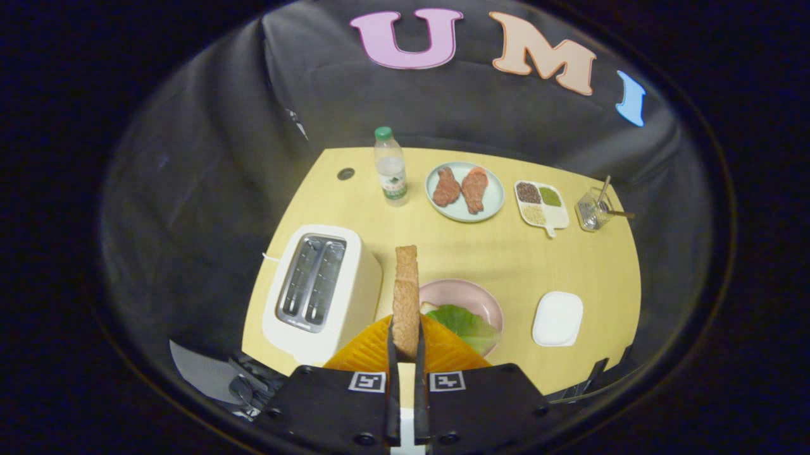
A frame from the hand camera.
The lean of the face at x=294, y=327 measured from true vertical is 75 degrees.
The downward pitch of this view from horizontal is 59 degrees.
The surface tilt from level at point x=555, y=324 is 3 degrees.
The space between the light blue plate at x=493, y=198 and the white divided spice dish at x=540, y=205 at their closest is 4.4 cm.
